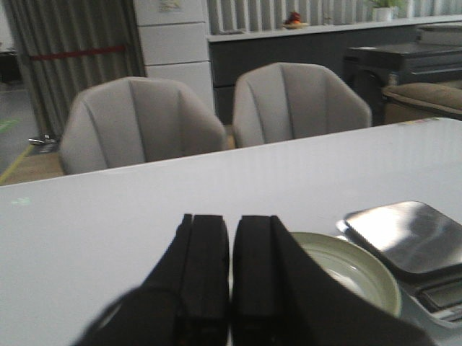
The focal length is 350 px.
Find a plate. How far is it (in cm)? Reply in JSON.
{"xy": [345, 261], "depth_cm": 45.9}
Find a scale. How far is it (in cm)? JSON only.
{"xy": [414, 239], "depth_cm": 45.2}
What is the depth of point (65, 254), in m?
0.546
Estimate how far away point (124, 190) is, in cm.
74.4
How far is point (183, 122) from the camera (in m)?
1.136
